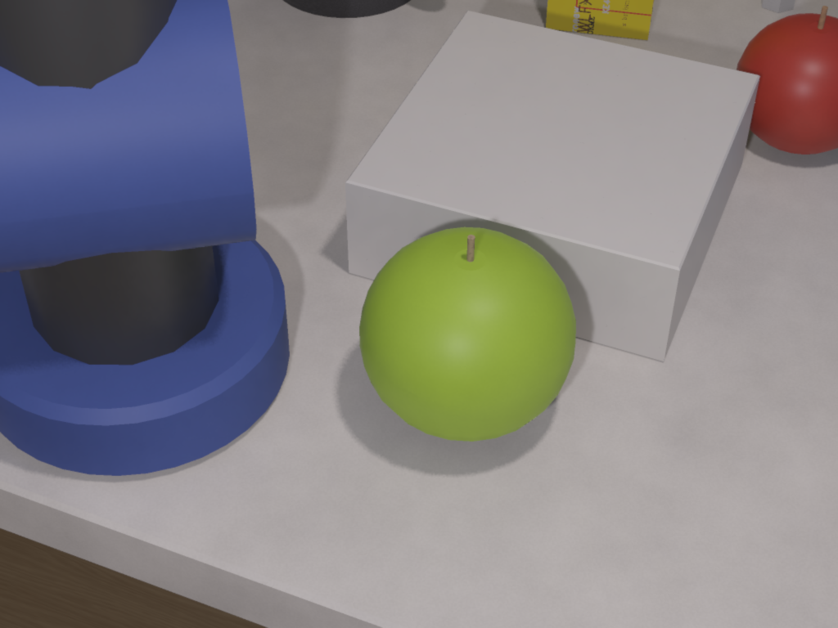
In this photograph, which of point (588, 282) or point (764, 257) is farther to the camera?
point (764, 257)

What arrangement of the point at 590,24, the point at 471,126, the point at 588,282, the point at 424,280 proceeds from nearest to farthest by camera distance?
the point at 424,280 < the point at 588,282 < the point at 471,126 < the point at 590,24

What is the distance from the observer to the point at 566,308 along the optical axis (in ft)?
1.636

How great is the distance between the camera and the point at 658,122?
1.916 feet

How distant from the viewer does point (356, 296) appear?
580 mm

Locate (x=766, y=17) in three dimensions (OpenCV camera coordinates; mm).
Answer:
(178, -152, 731)

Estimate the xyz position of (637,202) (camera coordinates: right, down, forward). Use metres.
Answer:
(0.084, -0.043, 0.547)

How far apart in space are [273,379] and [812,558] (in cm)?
20.1

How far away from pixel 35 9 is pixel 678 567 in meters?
0.274

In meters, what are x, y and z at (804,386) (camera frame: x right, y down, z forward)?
(0.147, 0.028, 0.545)

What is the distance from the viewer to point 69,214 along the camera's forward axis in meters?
0.440

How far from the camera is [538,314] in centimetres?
48.5

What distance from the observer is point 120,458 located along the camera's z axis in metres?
0.501

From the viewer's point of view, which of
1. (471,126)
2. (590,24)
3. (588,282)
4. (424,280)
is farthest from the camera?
(590,24)

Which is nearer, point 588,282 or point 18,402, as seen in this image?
point 18,402

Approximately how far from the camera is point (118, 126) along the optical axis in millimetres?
431

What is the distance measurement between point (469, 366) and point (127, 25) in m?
0.156

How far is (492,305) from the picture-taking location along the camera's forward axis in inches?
18.85

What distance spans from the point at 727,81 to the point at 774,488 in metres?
0.187

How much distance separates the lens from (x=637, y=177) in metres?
0.558

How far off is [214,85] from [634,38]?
33.6 cm

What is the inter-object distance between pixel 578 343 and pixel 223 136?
18.7 centimetres
